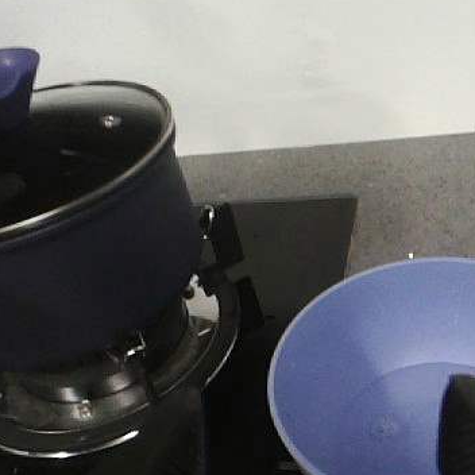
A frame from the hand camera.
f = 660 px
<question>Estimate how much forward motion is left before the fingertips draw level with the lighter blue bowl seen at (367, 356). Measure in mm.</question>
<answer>I'd say 224 mm.</answer>
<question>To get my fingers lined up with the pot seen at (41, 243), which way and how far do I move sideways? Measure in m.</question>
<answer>Best guess: 0.127 m left.</answer>
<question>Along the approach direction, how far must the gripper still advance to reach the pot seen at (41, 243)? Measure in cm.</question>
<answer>18.8 cm more.</answer>
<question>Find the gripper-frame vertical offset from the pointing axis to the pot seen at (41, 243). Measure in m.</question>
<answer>Shift 0.033 m down.</answer>
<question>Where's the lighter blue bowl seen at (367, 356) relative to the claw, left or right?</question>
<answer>Easy: right.</answer>
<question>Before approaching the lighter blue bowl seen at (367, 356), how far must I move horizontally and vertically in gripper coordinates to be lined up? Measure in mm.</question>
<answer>Move 27 mm right and 114 mm down.</answer>
